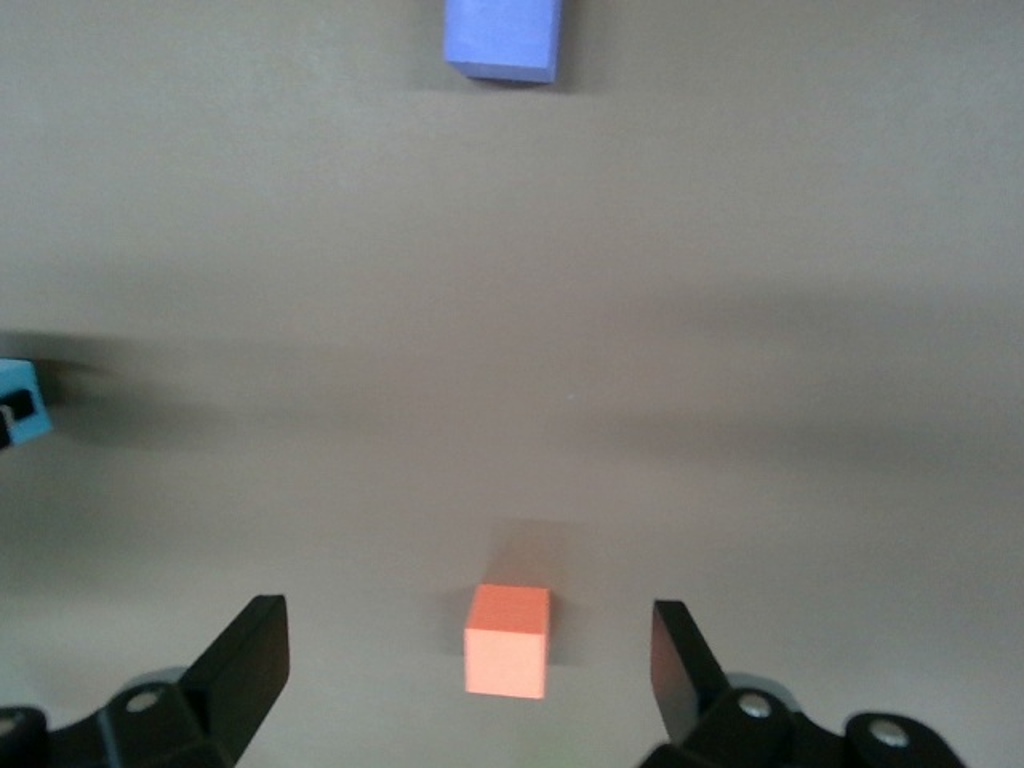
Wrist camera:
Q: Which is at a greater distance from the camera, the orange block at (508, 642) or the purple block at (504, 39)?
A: the orange block
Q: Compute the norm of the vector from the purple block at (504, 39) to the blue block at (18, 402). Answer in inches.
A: ~17.8 inches
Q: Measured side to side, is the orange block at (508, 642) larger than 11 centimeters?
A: nope
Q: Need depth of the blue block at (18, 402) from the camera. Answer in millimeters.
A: ~476 millimeters
